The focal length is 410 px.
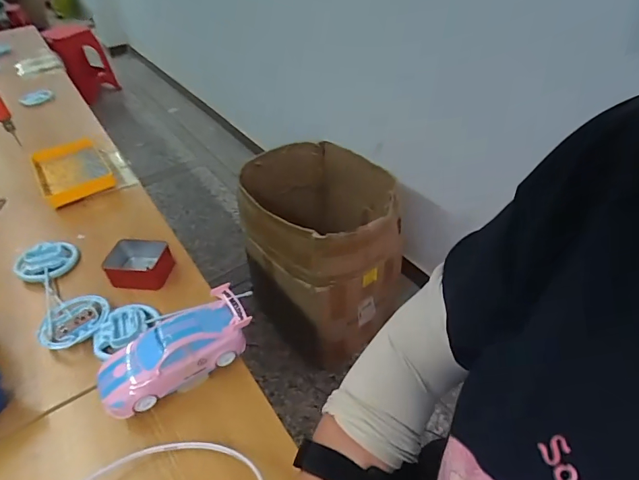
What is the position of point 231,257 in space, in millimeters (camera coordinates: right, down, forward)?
(-348, 68, 1620)

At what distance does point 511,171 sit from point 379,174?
458 mm

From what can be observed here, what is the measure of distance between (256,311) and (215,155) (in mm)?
732

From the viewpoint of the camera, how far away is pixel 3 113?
2.802 feet

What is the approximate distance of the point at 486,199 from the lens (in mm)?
877

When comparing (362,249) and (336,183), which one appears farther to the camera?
(336,183)

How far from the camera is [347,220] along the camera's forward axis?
1310mm

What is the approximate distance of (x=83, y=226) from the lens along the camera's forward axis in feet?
2.640

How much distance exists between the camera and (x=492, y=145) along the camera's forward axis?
71.0 centimetres

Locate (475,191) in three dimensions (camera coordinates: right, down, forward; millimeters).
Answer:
(343, -107, 900)

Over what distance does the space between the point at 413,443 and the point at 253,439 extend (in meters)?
0.263

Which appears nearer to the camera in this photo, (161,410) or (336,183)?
(161,410)

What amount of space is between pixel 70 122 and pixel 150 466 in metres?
1.073

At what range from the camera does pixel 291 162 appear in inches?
47.72

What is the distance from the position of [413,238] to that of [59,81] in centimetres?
113.5

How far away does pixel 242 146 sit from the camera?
5.775ft

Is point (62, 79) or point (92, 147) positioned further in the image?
point (62, 79)

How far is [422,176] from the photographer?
1.139 m

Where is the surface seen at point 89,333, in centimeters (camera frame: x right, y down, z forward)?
(-34.3, 13.9, 61.0)

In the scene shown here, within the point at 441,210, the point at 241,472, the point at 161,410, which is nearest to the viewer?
the point at 241,472

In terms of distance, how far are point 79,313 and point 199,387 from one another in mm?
236

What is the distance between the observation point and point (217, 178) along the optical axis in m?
1.763

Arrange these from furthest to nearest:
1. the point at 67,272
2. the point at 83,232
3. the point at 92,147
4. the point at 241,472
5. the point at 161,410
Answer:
1. the point at 92,147
2. the point at 83,232
3. the point at 67,272
4. the point at 161,410
5. the point at 241,472
